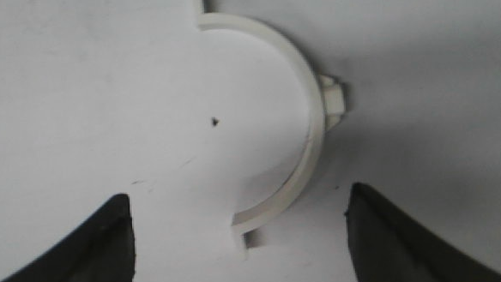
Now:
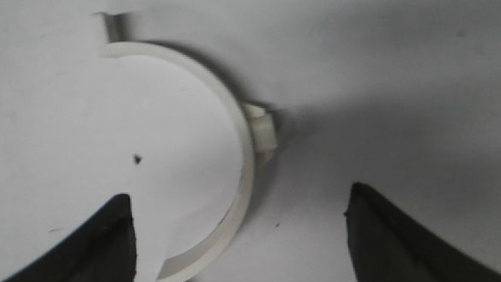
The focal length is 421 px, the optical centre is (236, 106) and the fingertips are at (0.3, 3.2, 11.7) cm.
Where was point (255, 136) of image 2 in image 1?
[325, 101]
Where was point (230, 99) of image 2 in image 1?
[306, 68]
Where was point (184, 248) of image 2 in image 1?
[253, 202]
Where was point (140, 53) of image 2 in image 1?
[227, 26]
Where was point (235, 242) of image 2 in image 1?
[300, 199]
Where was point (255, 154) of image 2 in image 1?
[325, 117]
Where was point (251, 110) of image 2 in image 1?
[324, 79]
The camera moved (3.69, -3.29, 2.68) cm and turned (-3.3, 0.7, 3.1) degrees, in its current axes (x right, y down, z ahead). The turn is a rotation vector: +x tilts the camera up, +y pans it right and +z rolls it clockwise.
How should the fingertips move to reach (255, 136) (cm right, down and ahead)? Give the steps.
Match in image 1: (325, 101)
Lens distortion: small
Without the rotation = (325, 101) rotated by (3.3, -0.7, -3.1) degrees = (319, 72)
Shift in x = 319 - 255 = 64 px
Pixels from centre = 319 - 236 = 83 px
Depth = (focal length * move right - pixels from centre * move ahead) / shift = (421 * 3.69 - 83 * 2.68) / 64 = (1553.49 - 222.44) / 64 = 1331.05 / 64 = 20.8 cm
Right of the camera = (x - centre x) * depth / focal length = (255 - 236) * 20.8 / 421 = 0.9 cm
Down from the camera = (y - centre y) * depth / focal length = (136 - 106) * 20.8 / 421 = 1.5 cm
From the fingertips = (right, down, depth) - fingertips = (0.9, 1.5, 20.8) - (0.3, 3.2, 11.7) = (0.6, -1.7, 9.1) cm
Is that point where the fingertips would close? no
